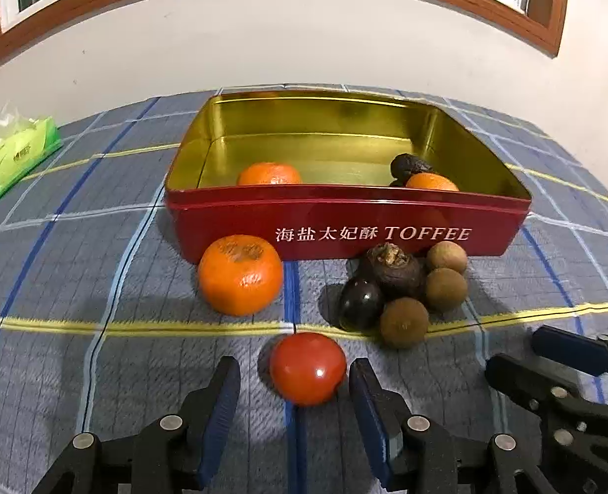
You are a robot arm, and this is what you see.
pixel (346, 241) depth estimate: 171 mm.
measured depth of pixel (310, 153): 273 mm.
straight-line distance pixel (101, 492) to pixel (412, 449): 82 mm.
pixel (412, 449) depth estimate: 64 mm.
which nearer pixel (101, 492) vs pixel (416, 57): Pixel (101, 492).
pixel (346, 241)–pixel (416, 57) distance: 628 mm.
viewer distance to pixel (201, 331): 140 mm.
